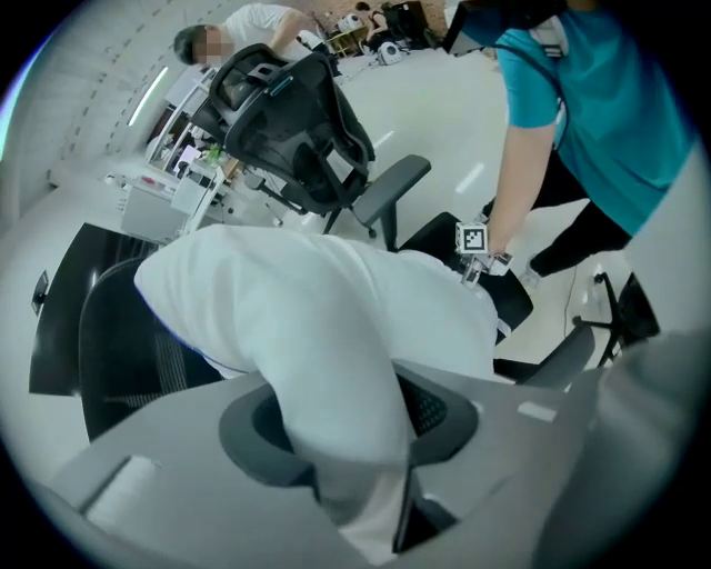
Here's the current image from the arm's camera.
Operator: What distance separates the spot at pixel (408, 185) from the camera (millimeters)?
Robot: Seen from the camera, the spot at pixel (408, 185) lies at a depth of 382 mm.
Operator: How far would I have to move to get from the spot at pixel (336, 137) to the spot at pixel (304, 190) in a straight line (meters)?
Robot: As the crow flies, the spot at pixel (336, 137) to the spot at pixel (304, 190) is 0.310 m.
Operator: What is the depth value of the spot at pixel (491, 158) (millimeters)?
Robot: The spot at pixel (491, 158) lies at roughly 936 mm from the camera.
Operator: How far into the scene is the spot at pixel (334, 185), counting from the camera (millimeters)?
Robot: From where the picture was taken, the spot at pixel (334, 185) is about 772 mm away.
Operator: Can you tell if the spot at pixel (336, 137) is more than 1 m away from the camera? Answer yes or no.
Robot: no
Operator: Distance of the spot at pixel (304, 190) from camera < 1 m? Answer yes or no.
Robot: yes
